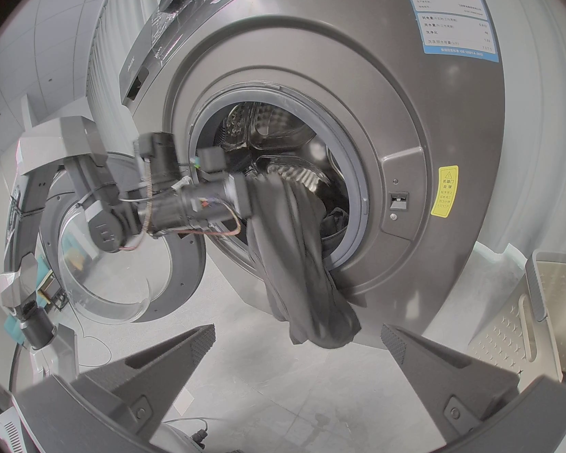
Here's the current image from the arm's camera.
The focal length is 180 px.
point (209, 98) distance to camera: 20.6 cm
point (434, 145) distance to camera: 11.7 cm
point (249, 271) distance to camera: 44.9 cm
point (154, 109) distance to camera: 25.7 cm
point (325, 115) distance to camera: 15.6 cm
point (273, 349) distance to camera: 50.6 cm
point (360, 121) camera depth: 14.7 cm
